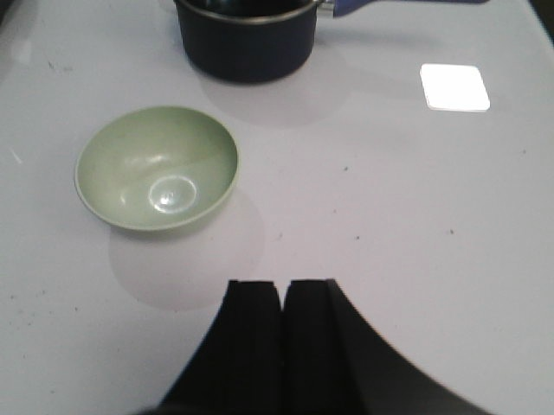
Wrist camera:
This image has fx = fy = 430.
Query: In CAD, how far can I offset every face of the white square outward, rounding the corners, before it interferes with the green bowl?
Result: About 9.5 in.
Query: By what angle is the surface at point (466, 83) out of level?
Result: About 0 degrees.
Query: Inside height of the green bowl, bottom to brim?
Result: About 2.0 in.
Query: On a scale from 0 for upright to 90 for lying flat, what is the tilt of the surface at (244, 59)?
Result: About 5 degrees.
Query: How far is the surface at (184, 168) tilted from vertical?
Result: About 88 degrees.
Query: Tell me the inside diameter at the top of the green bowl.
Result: About 5.1 in.
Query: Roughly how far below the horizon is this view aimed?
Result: About 57 degrees.
